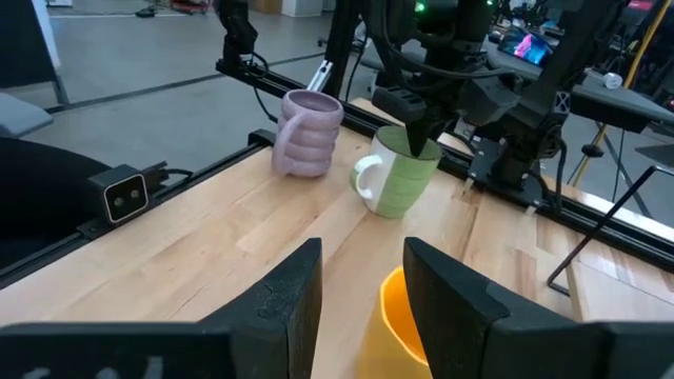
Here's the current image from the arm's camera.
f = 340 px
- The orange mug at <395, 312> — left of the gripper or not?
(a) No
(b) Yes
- (a)
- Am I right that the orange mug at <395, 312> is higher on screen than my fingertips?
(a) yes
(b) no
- (b)
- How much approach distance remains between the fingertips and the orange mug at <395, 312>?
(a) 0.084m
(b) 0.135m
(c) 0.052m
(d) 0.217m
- (b)
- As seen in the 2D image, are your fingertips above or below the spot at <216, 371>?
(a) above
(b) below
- (a)
